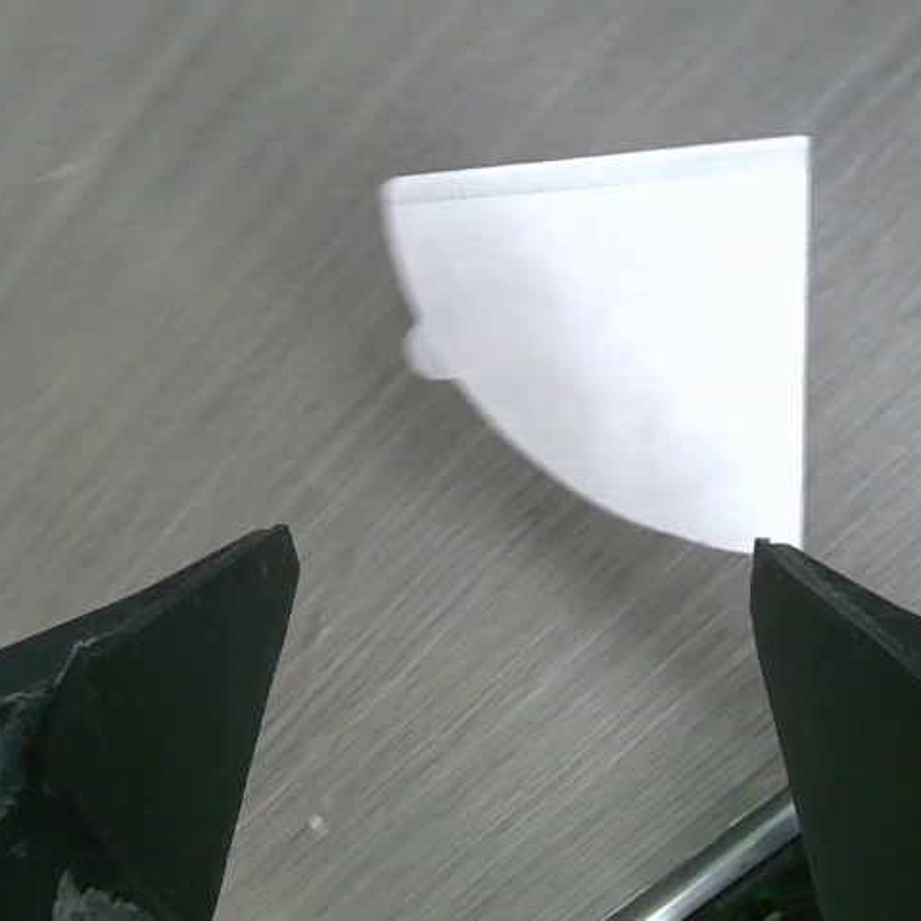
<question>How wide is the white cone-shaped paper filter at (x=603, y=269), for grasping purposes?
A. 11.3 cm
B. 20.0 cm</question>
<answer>A</answer>
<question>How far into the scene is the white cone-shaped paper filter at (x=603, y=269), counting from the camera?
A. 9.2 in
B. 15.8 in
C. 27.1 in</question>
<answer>A</answer>
